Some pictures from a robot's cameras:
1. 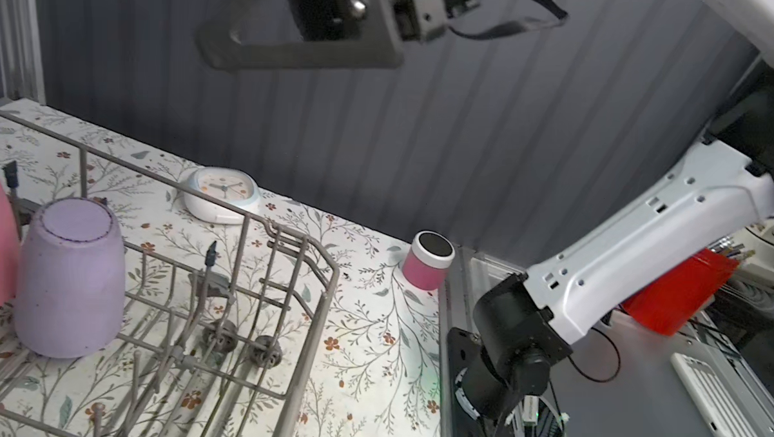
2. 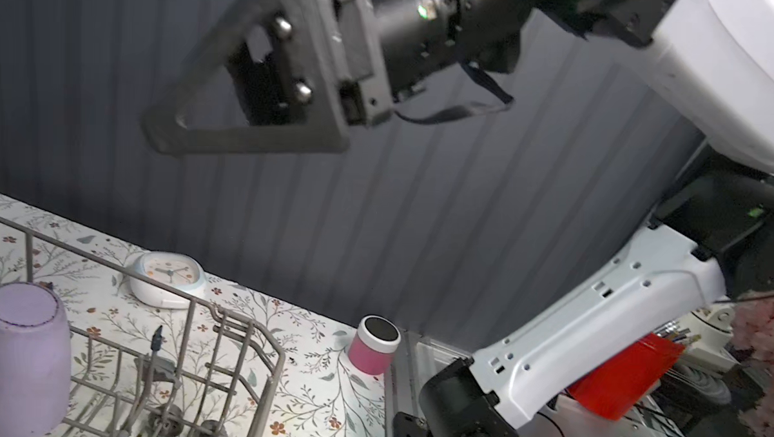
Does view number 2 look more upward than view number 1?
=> yes
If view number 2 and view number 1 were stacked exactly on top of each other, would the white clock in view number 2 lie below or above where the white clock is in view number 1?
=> below
